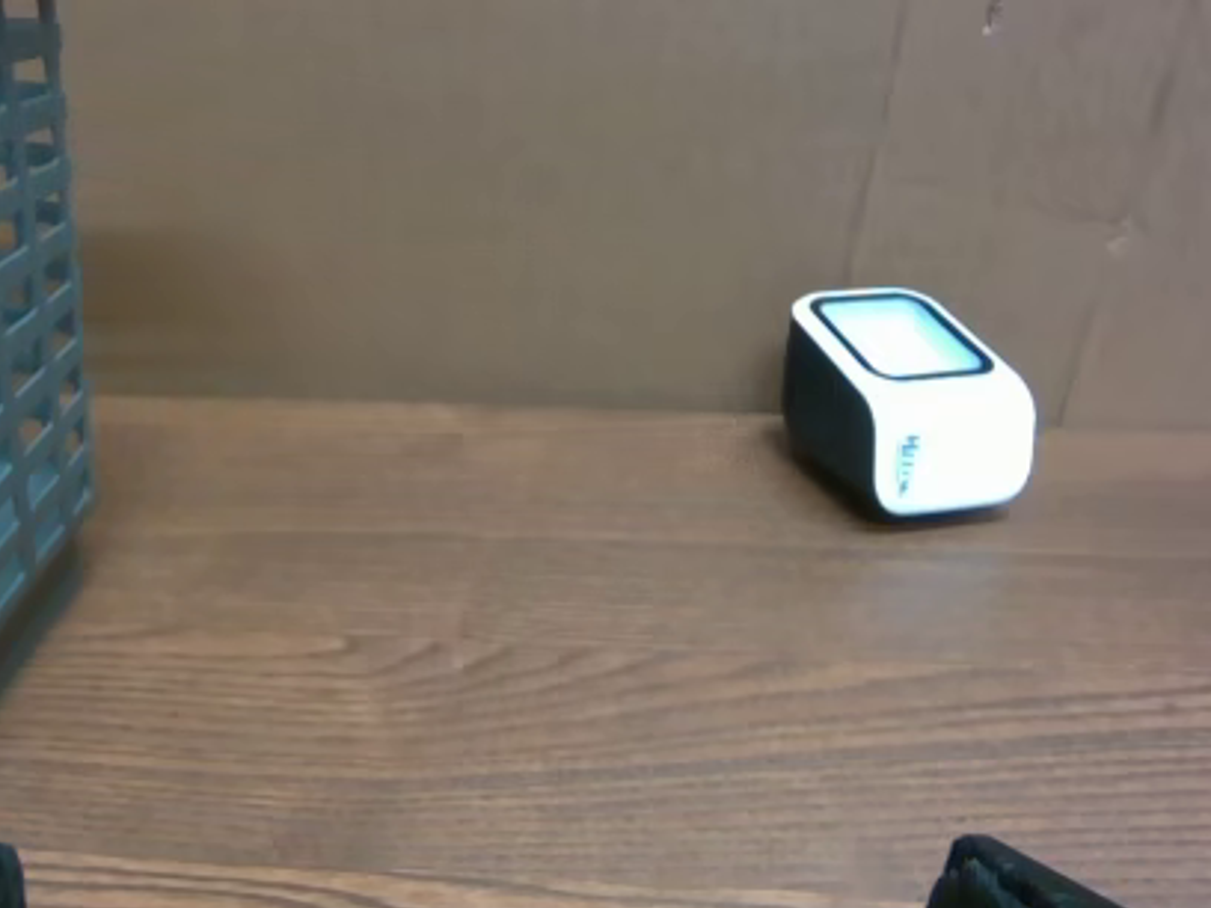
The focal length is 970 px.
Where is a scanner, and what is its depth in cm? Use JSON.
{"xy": [909, 402], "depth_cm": 46.0}
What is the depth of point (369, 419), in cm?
59.7
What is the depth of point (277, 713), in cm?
36.4
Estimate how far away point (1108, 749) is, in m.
0.347
